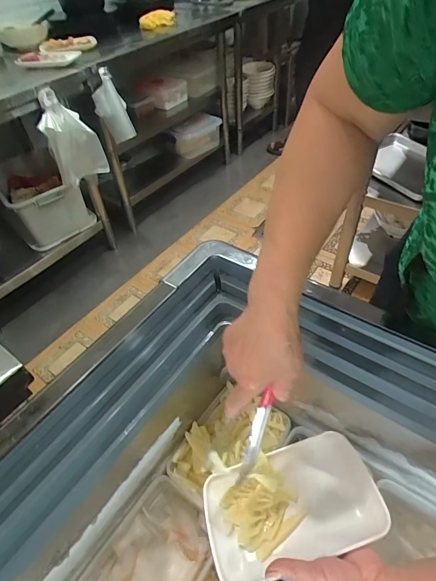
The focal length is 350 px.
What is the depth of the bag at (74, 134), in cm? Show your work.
Endpoints: (45, 87), (87, 178)
True span ≈ 34.8 cm
Apparent span = √((87 − 45)² + (178 − 87)²) = 100 px
Depth = focal length × true span ÷ apparent span = 350 × 34.8 ÷ 100 = 121.8 cm
